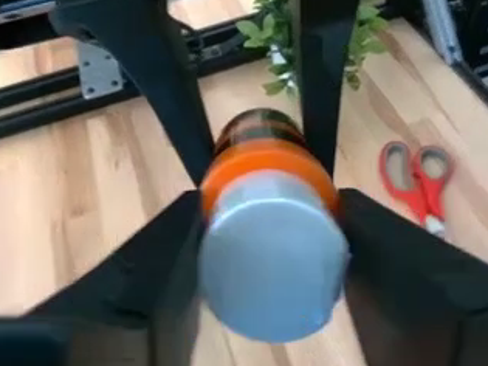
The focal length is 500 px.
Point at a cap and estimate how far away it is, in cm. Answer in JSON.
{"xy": [274, 247], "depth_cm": 8.6}
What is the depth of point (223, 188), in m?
0.102
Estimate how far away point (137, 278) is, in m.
0.066
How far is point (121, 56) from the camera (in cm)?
14.6
